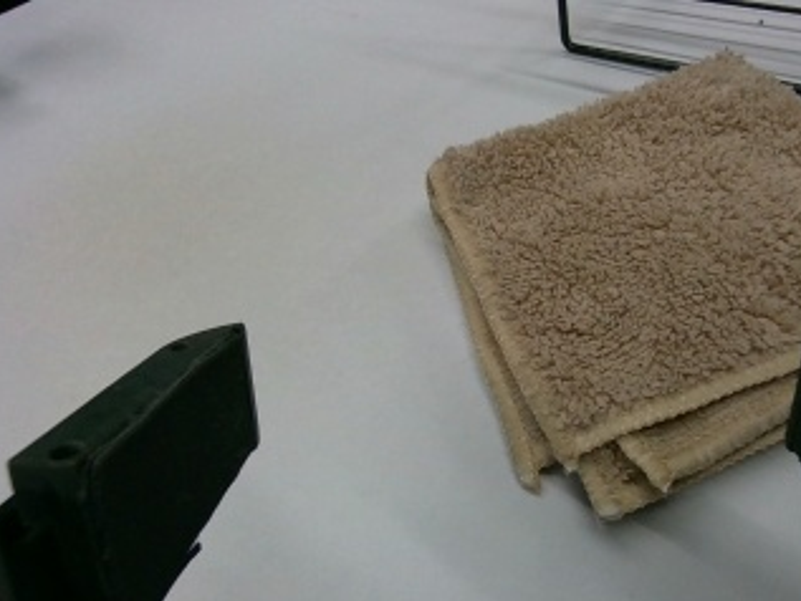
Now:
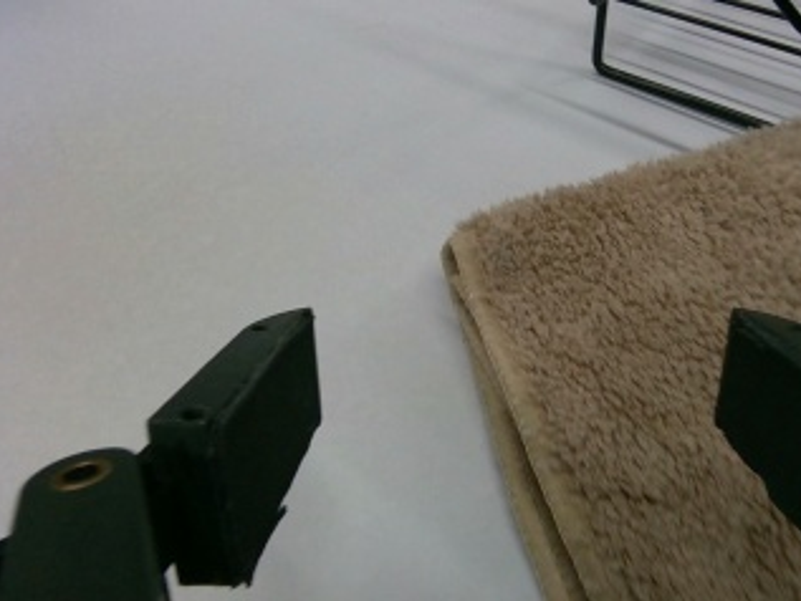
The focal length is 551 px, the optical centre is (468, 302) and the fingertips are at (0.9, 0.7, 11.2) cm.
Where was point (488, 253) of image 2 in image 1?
[456, 175]
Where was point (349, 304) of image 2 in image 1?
[356, 239]
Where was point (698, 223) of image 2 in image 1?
[635, 142]
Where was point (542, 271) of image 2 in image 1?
[501, 187]
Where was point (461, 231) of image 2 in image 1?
[436, 163]
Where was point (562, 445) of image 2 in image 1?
[509, 299]
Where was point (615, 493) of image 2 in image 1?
[550, 329]
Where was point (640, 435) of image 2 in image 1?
[574, 290]
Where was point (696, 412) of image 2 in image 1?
[620, 271]
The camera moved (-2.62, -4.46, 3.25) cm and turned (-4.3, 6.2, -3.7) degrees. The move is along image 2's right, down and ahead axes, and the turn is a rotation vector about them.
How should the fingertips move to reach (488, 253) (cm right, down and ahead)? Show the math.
In image 1: (456, 175)
Lens distortion: small
Corrected for the turn = (456, 175) rotated by (4.3, -6.2, 3.7) degrees = (405, 127)
Parallax in y = 127 - 253 = -126 px
Pixels from centre = 127 - 302 = -175 px
Depth = (focal length · move down - pixels from centre · move ahead) / parallax = (551 · (-4.46) - (-175) · 3.25) / (-126) = (-2457.46 - (-568.75)) / (-126) = -1888.71 / (-126) = 15.0 cm
Right of the camera = (x - centre x) · depth / focal length = (488 - 468) · 15.0 / 551 = 0.5 cm
Down from the camera = (y - centre y) · depth / focal length = (253 - 302) · 15.0 / 551 = -1.3 cm
From the fingertips = (right, down, depth) - fingertips = (0.5, -1.3, 15.0) - (0.9, 0.7, 11.2) = (-0.4, -2.0, 3.8) cm
Would the fingertips close on that exact spot? no
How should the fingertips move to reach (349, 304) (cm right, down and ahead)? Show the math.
In image 1: (356, 239)
Lens distortion: small
Corrected for the turn = (356, 239) rotated by (4.3, -6.2, 3.7) degrees = (296, 185)
Parallax in y = 185 - 304 = -119 px
Pixels from centre = 185 - 302 = -117 px
Depth = (focal length · move down - pixels from centre · move ahead) / parallax = (551 · (-4.46) - (-117) · 3.25) / (-119) = (-2457.46 - (-380.25)) / (-119) = -2077.21 / (-119) = 17.5 cm
Right of the camera = (x - centre x) · depth / focal length = (349 - 468) · 17.5 / 551 = -3.8 cm
Down from the camera = (y - centre y) · depth / focal length = (304 - 302) · 17.5 / 551 = 0.1 cm
From the fingertips = (right, down, depth) - fingertips = (-3.8, 0.1, 17.5) - (0.9, 0.7, 11.2) = (-4.7, -0.6, 6.3) cm
Would the fingertips close on that exact spot? no
